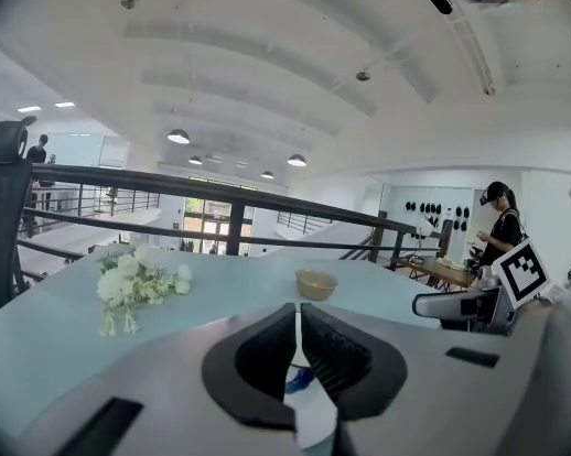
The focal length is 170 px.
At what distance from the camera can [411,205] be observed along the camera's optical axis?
13.518 feet

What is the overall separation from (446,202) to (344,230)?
10.610ft

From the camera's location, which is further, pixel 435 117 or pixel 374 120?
pixel 374 120

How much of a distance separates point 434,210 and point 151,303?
5410 millimetres

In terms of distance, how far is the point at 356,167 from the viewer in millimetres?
3750

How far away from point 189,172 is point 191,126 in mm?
2078

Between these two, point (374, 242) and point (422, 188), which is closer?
point (374, 242)

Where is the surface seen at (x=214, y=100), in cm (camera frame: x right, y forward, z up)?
(-183.9, 341.8, 320.5)

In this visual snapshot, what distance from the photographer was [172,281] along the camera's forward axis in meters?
0.30

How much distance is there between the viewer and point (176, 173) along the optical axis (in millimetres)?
5607

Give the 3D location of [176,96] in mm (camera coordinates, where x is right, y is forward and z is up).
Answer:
(-2771, 3089, 3271)

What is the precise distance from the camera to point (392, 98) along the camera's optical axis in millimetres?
2484

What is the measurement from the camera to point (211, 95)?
3.22 meters

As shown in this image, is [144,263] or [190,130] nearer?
[144,263]

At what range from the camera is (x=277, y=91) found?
312.1cm

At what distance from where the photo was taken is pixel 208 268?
0.47m

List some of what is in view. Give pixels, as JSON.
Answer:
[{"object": "person", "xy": [504, 232]}]

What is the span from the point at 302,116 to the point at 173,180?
14.162 feet
